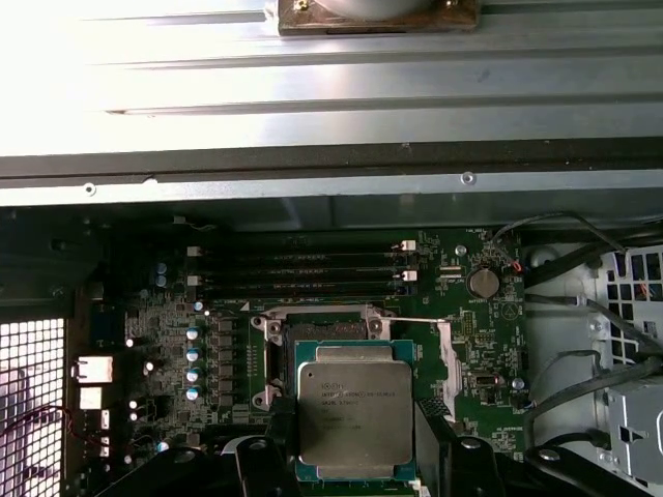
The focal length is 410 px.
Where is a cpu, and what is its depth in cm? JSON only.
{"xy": [354, 409], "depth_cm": 15.0}
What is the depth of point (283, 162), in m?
0.151
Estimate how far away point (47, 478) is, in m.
0.243
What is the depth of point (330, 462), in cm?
14.6
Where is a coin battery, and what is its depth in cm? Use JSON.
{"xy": [484, 283], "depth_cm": 28.7}
